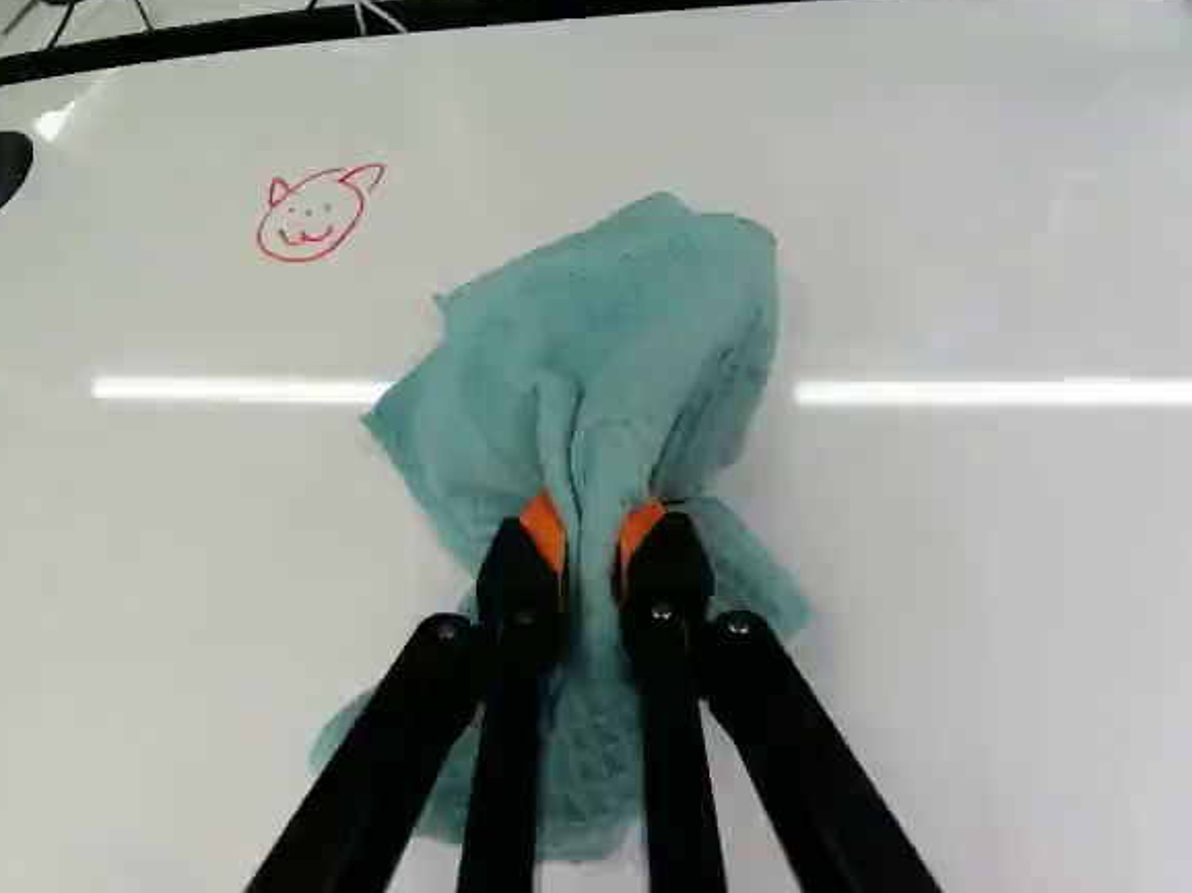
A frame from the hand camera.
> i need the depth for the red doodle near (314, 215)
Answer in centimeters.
Depth: 28.0 cm.
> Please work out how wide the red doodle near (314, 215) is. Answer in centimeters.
Just about 6.4 cm.
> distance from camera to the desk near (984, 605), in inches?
Approximately 7.4 in.
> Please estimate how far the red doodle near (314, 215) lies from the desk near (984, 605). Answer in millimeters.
374 mm or so.
